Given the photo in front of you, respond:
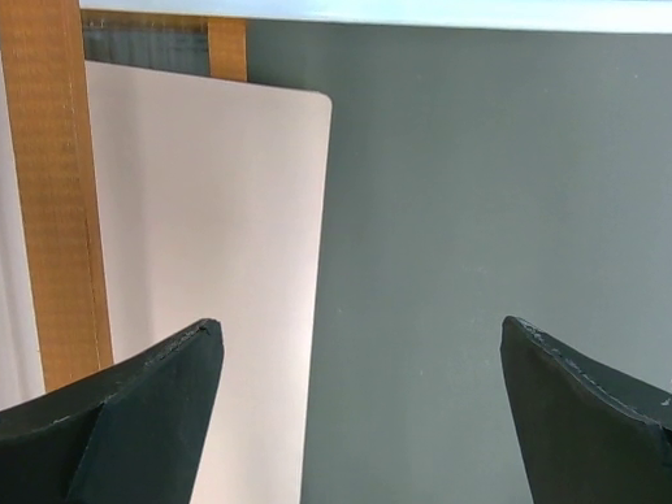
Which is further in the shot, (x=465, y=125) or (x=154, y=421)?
(x=465, y=125)

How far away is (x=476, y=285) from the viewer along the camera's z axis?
13.34 inches

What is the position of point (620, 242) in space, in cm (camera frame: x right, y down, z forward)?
(19.9, -0.7, 34.6)

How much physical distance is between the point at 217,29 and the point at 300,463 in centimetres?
25.3

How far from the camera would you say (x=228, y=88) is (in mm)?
273

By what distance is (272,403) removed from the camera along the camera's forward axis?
0.976 ft

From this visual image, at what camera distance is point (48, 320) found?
0.164 m

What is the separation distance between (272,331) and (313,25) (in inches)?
7.16

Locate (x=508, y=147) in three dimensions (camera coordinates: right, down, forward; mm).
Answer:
(112, -68, 327)

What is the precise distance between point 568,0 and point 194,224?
0.681 ft

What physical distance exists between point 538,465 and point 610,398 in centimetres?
3.8

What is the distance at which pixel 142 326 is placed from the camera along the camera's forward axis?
0.276 meters

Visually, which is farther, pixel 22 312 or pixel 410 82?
pixel 410 82

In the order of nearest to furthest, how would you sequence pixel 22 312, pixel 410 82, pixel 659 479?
pixel 659 479, pixel 22 312, pixel 410 82

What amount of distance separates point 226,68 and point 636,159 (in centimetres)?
27.3

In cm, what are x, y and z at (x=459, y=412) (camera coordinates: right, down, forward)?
(8.7, 11.3, 35.2)

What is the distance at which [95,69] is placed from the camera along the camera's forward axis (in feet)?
0.850

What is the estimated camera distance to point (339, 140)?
31.5 cm

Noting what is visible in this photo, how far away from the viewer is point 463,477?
1.183 ft

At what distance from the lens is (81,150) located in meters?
0.157

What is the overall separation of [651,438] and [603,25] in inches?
8.16

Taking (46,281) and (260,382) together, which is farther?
(260,382)

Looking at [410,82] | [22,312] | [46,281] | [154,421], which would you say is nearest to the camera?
[154,421]
